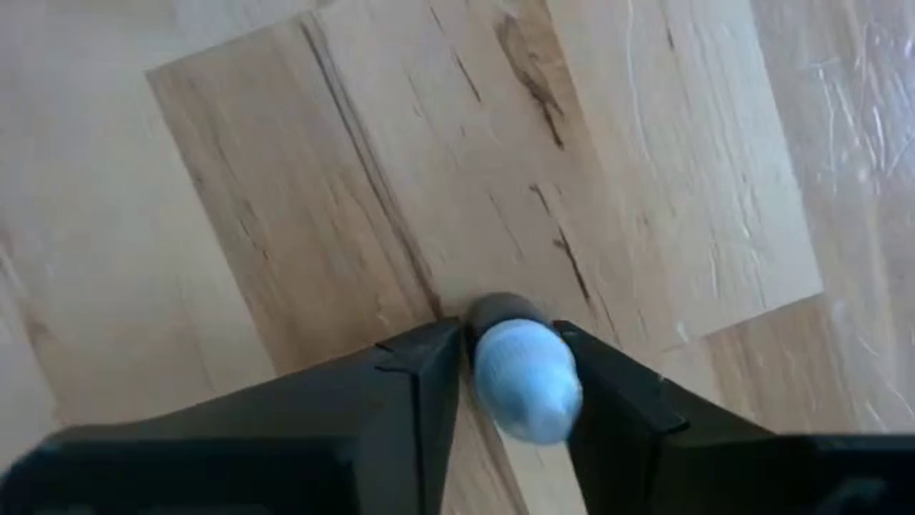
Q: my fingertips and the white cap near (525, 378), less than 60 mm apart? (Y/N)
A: Y.
